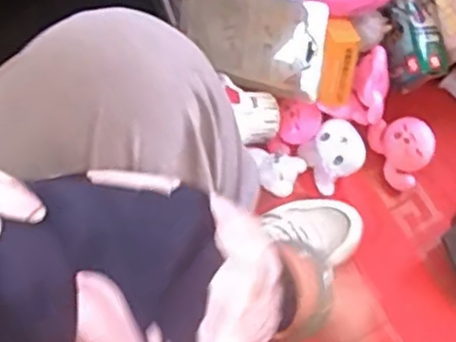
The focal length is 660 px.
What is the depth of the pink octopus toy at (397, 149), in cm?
81.8
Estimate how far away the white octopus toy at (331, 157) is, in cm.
81.7
